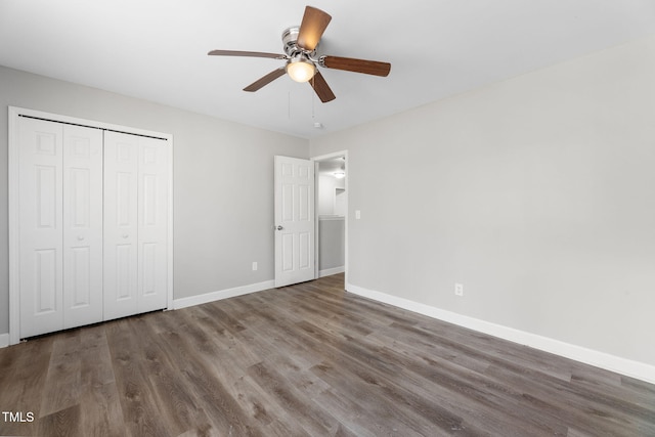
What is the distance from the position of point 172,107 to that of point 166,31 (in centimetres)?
158

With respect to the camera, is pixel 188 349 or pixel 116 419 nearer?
pixel 116 419

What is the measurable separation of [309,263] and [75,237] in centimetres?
300

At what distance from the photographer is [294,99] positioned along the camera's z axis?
9.89 feet

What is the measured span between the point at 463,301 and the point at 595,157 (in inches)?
66.7

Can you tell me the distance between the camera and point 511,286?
2.52 meters

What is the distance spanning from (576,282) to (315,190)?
11.5 ft

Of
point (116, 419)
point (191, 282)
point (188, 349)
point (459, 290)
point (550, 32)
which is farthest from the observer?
point (191, 282)

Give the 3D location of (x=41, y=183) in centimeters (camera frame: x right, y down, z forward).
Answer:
(-272, -33, 252)

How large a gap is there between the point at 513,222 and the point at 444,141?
1112 mm

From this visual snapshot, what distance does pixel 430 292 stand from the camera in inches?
122

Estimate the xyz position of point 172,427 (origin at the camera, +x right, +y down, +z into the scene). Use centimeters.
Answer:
(-87, 117, 149)

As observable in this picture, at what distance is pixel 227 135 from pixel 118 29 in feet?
6.07

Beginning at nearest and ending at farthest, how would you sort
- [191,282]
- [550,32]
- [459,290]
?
[550,32]
[459,290]
[191,282]

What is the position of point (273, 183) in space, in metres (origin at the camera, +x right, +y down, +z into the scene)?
(-0.86, -0.56, 4.23)

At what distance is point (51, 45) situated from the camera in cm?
208

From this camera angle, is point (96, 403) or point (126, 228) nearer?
point (96, 403)

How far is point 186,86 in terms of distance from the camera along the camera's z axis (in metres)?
2.73

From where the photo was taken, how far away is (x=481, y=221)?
2717mm

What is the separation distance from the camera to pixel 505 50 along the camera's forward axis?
211 centimetres

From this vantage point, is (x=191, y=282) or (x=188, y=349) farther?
(x=191, y=282)

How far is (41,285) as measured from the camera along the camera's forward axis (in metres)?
2.54

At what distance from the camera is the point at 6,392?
5.75ft
